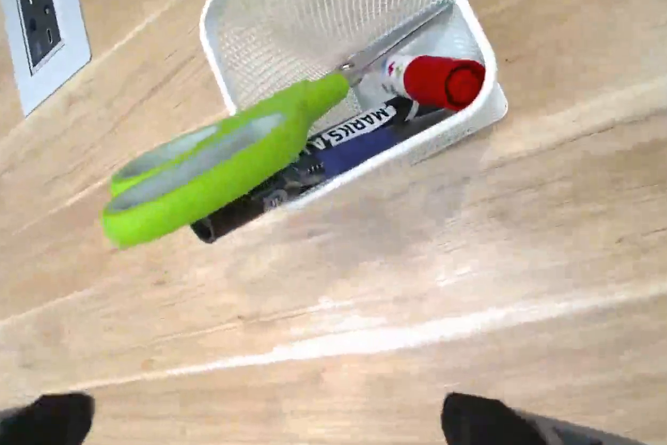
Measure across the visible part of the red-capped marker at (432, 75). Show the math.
Real size ≈ 1.8 cm
Endpoints: (429, 108), (435, 55)
Size in the image = √((435 - 429)² + (108 - 55)²) = 53 px
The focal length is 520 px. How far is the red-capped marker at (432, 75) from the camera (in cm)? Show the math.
Depth = focal length × real size / size in the image = 520 × 1.8 / 53 = 17.7 cm
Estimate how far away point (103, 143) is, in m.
0.43
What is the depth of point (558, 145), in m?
0.24
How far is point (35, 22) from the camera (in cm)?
46.7
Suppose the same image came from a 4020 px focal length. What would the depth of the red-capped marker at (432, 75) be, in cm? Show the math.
Depth = focal length × real size / size in the image = 4020 × 1.8 / 53 = 136.5 cm
